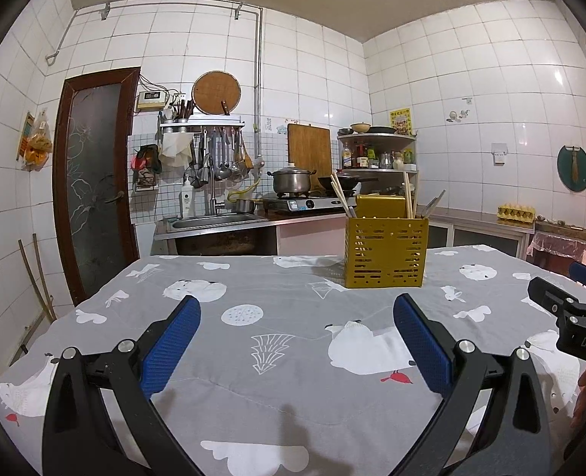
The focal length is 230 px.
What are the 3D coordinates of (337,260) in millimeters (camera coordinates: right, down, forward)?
(104, 53, 548)

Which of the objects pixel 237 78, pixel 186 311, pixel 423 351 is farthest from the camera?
pixel 237 78

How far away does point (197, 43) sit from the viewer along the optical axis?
1.230 m

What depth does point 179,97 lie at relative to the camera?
4.135 ft

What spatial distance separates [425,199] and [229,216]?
1703 millimetres

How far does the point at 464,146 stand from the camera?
146.6 centimetres

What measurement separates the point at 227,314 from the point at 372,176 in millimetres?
2152

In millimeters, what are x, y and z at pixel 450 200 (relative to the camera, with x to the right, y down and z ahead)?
(1361, -318, 1681)

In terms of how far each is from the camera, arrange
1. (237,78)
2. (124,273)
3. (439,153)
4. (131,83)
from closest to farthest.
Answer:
(124,273), (131,83), (237,78), (439,153)

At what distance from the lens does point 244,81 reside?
150.6cm

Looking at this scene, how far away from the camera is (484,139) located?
1.281m

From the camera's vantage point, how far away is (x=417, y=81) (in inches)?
65.06

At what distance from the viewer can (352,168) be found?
2022 mm

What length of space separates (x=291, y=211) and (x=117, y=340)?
3.814 ft

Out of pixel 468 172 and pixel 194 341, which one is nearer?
pixel 194 341

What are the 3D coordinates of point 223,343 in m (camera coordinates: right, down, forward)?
(-0.085, 0.130, 0.260)

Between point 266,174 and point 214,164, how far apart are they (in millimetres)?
412

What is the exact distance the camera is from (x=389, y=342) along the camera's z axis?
9.84 inches

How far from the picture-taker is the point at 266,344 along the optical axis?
10.32 inches

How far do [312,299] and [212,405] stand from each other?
0.795 ft

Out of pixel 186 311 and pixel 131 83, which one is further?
pixel 131 83

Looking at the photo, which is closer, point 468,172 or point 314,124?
point 468,172

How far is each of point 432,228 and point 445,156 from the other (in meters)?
0.817
